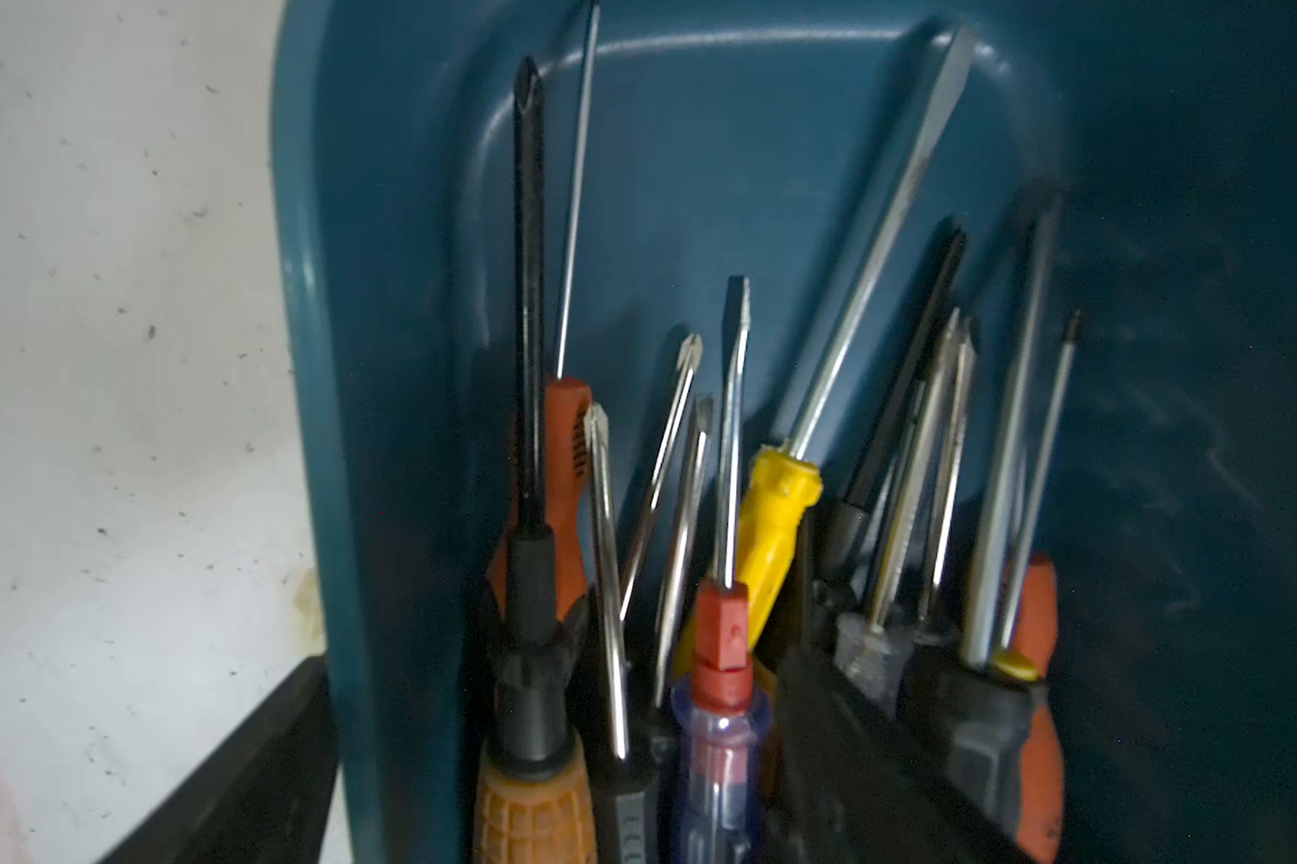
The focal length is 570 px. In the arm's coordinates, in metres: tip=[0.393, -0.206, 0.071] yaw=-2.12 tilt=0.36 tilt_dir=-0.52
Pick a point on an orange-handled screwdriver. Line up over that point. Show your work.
Orange-handled screwdriver: at (532, 820)
Where the gripper would land: (568, 548)
Error right in the picture: about -0.005 m
Error up in the picture: about -0.015 m
Picture right, in the arm's axes = (cos(yaw), sin(yaw)) = (cos(-2.12), sin(-2.12)) = (-0.522, -0.853)
Picture up, in the arm's axes = (-sin(yaw), cos(yaw)) = (0.853, -0.522)
Move = error right * picture right + error up * picture up = -0.005 * (-0.522, -0.853) + (-0.015) * (0.853, -0.522) = (-0.010, 0.012) m
Goal = tip + move = (0.393, -0.206) + (-0.010, 0.012) = (0.383, -0.194) m
Length of the move = sqrt((-0.010)^2 + 0.012^2) = 0.016 m
Lined up already (within 0.02 m)? 0.016 < 0.02, so yes
